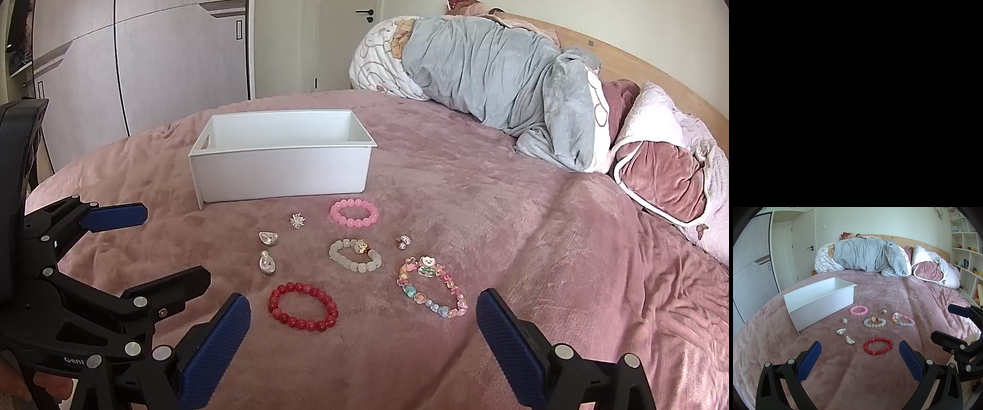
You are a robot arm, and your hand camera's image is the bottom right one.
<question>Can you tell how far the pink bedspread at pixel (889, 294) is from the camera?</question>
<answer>~480 millimetres</answer>
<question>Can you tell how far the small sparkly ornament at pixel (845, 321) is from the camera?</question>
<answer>~331 millimetres</answer>
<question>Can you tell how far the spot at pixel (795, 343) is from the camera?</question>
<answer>~255 millimetres</answer>
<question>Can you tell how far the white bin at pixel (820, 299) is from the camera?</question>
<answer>~307 millimetres</answer>
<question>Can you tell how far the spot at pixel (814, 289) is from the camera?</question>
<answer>~434 millimetres</answer>
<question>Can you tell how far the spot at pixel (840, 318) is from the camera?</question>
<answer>~352 millimetres</answer>
